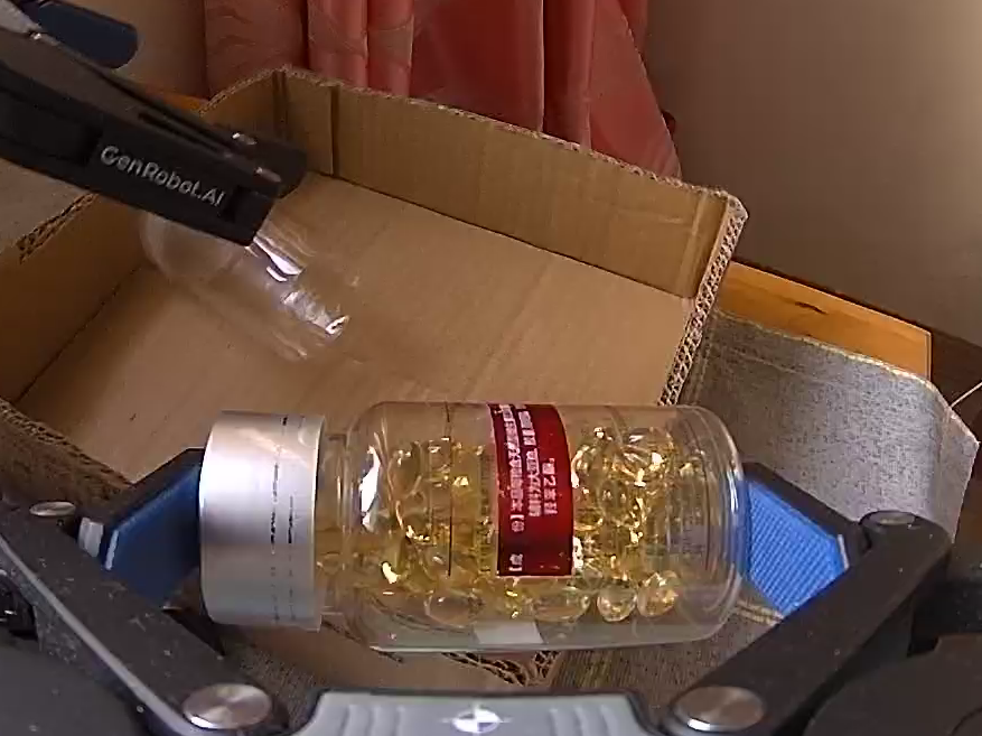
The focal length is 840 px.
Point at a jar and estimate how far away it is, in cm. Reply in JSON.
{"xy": [426, 528], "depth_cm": 11.6}
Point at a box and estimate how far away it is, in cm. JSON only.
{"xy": [513, 264], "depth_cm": 41.3}
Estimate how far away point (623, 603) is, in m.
0.117
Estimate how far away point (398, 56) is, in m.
0.621
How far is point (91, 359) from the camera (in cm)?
33.5
